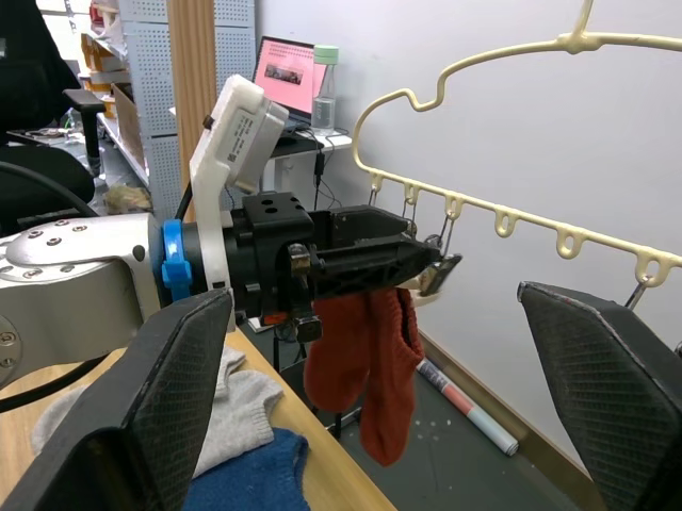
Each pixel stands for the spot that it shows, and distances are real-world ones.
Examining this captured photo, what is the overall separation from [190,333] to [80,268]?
0.398ft

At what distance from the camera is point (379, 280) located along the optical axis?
21.4cm

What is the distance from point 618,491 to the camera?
70 mm

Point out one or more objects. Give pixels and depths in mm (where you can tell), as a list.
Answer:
- laptop [289,68]: 1389 mm
- bottle [324,86]: 1326 mm
- rust red socks [363,352]

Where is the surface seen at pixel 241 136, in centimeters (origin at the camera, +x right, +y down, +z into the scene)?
(-4.3, -4.9, 17.7)

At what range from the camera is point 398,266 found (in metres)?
0.214

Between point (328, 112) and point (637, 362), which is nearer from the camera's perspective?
point (637, 362)

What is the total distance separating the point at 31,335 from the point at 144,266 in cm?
5.2

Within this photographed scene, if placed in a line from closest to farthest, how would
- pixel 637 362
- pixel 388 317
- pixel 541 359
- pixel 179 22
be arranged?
pixel 637 362 → pixel 541 359 → pixel 388 317 → pixel 179 22

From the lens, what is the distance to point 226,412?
1.259ft

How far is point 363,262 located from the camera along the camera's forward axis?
20.5cm

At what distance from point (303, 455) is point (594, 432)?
32.8cm

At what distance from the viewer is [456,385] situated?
1267 millimetres

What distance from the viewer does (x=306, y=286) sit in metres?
0.194

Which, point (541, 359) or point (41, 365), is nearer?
point (541, 359)

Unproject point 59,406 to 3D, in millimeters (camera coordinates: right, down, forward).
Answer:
(-252, 137, 362)

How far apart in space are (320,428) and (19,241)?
11.69 inches

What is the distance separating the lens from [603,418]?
0.074 metres
